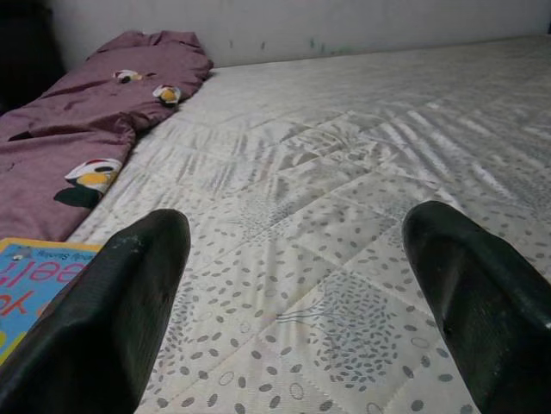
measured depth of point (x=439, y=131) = 57.9 centimeters
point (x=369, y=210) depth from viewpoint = 39.3 centimeters
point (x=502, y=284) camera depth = 6.3 centimeters
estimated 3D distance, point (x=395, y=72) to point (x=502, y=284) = 103.5 centimeters
